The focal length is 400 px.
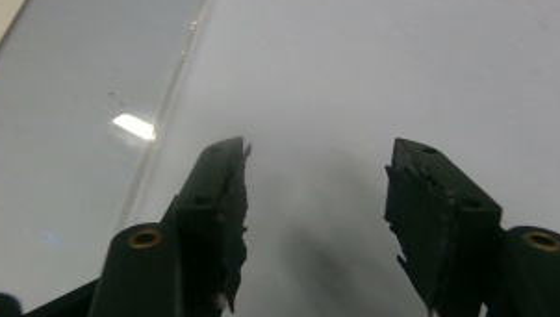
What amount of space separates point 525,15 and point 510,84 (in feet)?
0.153

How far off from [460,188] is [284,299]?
0.226 ft

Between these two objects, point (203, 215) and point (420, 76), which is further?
point (420, 76)

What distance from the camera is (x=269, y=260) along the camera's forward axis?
0.130 metres

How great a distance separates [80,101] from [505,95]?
174 mm

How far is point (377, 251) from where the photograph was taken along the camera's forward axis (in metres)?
0.131

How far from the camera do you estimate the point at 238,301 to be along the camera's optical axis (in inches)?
4.86

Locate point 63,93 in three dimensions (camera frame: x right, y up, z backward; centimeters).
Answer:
(-9.0, 2.7, -16.5)

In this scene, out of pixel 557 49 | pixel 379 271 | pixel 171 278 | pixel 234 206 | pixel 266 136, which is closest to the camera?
pixel 171 278

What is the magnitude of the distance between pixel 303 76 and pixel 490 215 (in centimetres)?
11.3

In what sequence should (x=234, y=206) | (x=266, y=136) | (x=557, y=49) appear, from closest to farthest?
(x=234, y=206) → (x=266, y=136) → (x=557, y=49)

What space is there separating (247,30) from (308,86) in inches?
1.70

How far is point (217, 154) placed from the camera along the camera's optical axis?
3.70 inches

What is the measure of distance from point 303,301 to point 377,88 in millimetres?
91

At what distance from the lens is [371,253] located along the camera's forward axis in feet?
0.430

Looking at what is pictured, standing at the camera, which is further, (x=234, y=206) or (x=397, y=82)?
(x=397, y=82)

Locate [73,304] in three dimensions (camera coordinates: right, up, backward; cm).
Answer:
(-3.3, -2.3, -6.4)

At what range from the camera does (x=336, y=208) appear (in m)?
0.139

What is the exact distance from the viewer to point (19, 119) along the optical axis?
0.521 feet

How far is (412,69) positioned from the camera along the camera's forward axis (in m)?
0.172

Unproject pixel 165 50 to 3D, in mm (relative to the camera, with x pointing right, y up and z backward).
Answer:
(-51, 48, -178)

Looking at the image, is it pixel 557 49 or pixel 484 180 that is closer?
pixel 484 180

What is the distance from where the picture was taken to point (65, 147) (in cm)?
15.2
